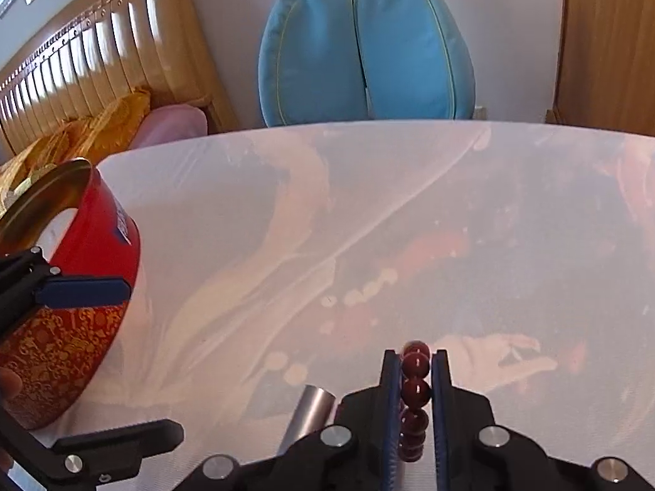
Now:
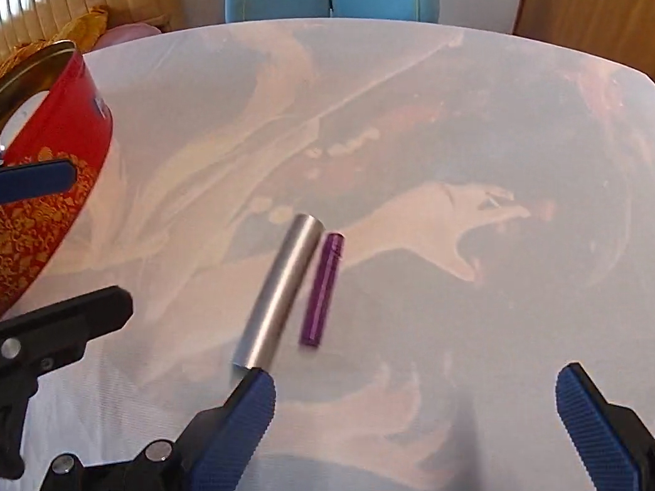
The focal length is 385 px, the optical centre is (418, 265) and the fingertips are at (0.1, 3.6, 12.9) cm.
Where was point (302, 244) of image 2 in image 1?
[313, 417]
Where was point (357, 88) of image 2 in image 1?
[376, 216]
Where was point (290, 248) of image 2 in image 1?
[303, 416]
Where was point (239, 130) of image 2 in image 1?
[257, 268]
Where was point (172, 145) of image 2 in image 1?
[193, 280]
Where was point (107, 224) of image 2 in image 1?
[136, 362]
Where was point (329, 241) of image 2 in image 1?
[343, 403]
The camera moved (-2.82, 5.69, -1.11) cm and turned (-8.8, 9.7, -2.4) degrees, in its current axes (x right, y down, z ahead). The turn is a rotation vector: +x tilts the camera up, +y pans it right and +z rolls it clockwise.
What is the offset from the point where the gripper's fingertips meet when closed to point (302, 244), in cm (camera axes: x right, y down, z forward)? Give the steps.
In image 1: (313, 417)
Lens distortion: too large to triangulate
Depth ≈ 18.7 cm
Right of the camera ≈ -5.8 cm
Down from the camera ≈ -1.1 cm
Offset = (right, down, depth) - fingertips = (-5.8, -1.1, 18.7) - (0.1, 3.6, 12.9) = (-5.9, -4.7, 5.8) cm
Would the fingertips close on that exact spot? no
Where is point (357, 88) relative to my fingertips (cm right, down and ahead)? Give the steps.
In image 1: (376, 216)
Lens distortion: too large to triangulate
Depth ≈ 27.4 cm
Right of the camera ≈ -4.8 cm
Down from the camera ≈ -13.8 cm
Offset = (right, down, depth) - fingertips = (-4.8, -13.8, 27.4) - (0.1, 3.6, 12.9) = (-4.9, -17.4, 14.5) cm
Would the fingertips close on that exact spot? no
